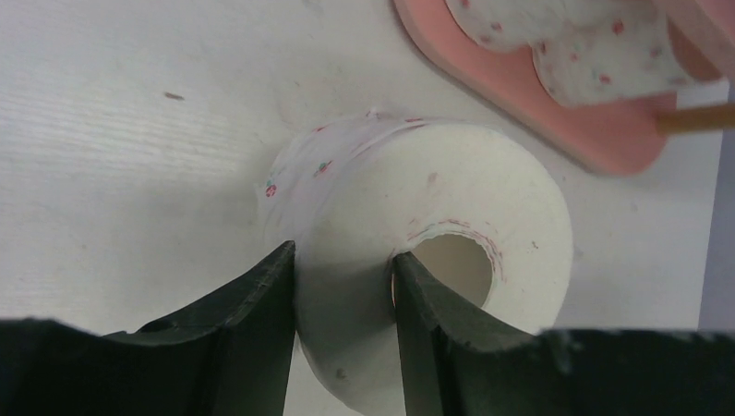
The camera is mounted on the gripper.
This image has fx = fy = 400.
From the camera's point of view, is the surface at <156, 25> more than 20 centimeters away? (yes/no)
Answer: Yes.
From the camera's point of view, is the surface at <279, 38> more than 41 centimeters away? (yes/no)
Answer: No.
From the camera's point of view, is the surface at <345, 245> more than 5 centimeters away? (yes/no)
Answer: Yes.
